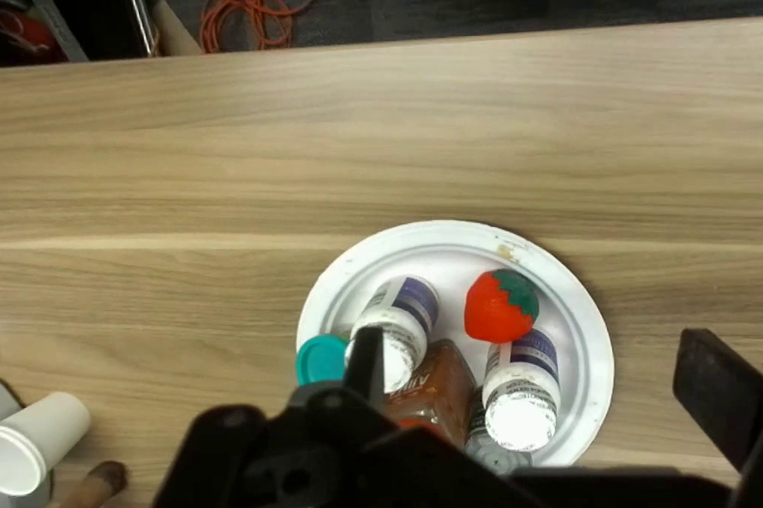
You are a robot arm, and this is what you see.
(1) If the robot grabbed at the view's centre and missed the toy strawberry seen at x=501, y=314, on which side of the toy strawberry seen at x=501, y=314 did that attempt land, right or left?
Solution: left
(2) To remove the toy strawberry seen at x=501, y=314 from the shot by discarding one half, left or right, which half goes?
Solution: right
